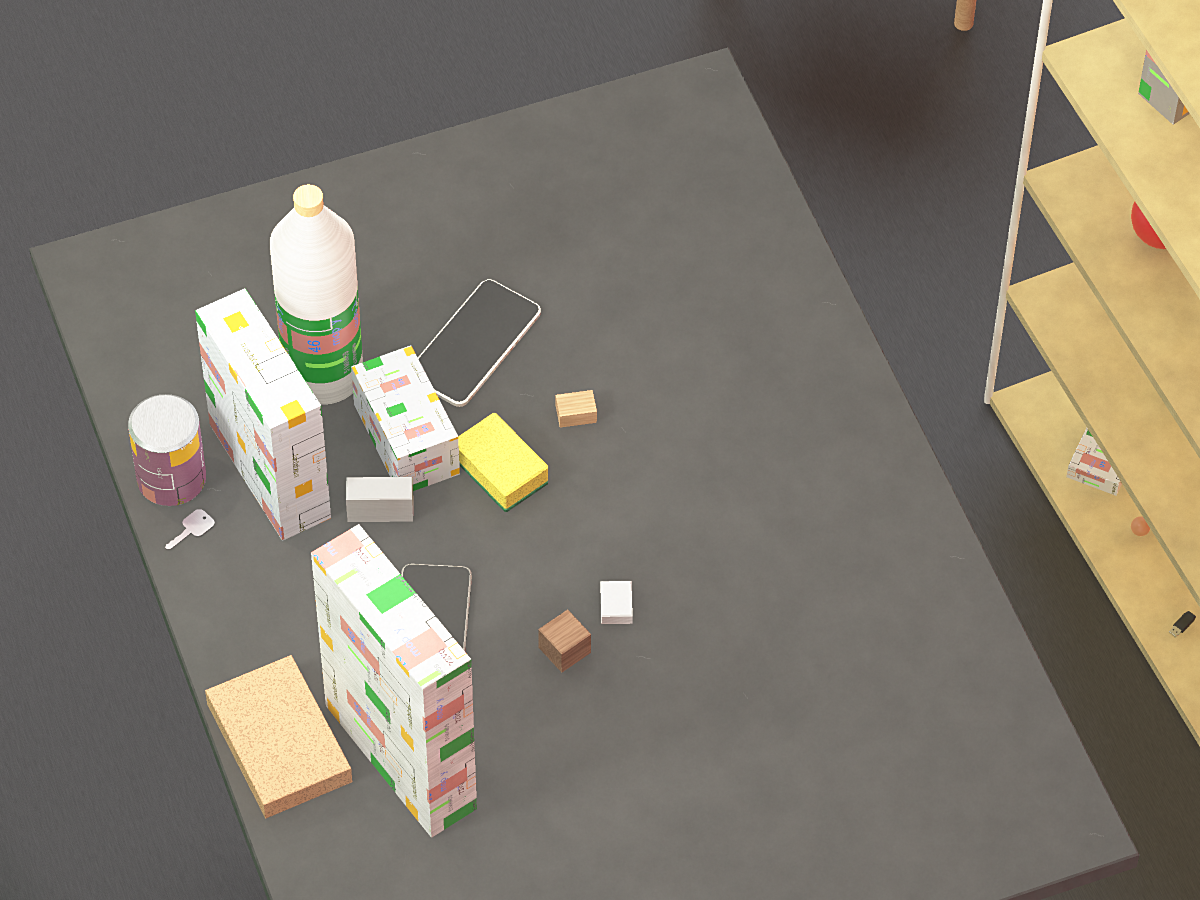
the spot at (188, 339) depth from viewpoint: 4.4 m
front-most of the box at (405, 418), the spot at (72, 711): the box at (405, 418)
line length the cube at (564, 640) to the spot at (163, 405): 0.5 m
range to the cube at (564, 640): 4.2 m
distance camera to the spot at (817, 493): 4.3 m
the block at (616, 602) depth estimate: 4.2 m
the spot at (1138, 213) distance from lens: 5.0 m
